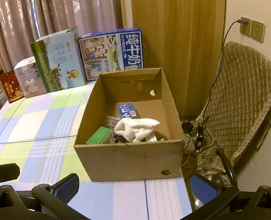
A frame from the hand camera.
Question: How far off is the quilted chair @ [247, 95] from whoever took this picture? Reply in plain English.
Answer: The distance between the lens and the quilted chair @ [247, 95] is 62.5cm.

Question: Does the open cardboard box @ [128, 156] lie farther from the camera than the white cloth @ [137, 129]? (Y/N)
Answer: N

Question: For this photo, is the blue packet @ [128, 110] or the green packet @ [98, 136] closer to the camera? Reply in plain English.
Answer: Of the blue packet @ [128, 110] and the green packet @ [98, 136], the lower depth value goes to the green packet.

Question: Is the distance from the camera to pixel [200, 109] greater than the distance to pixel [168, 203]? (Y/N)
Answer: Y

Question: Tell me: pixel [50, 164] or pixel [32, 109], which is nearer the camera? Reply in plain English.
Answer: Of pixel [50, 164] and pixel [32, 109], the lower depth value goes to pixel [50, 164].

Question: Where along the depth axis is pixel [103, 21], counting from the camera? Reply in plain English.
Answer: The camera sees pixel [103, 21] at a depth of 146.7cm.

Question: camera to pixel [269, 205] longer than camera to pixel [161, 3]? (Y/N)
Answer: N

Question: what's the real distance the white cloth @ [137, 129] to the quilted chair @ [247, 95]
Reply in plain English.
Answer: Measured point to point, the white cloth @ [137, 129] and the quilted chair @ [247, 95] are 53.6cm apart.

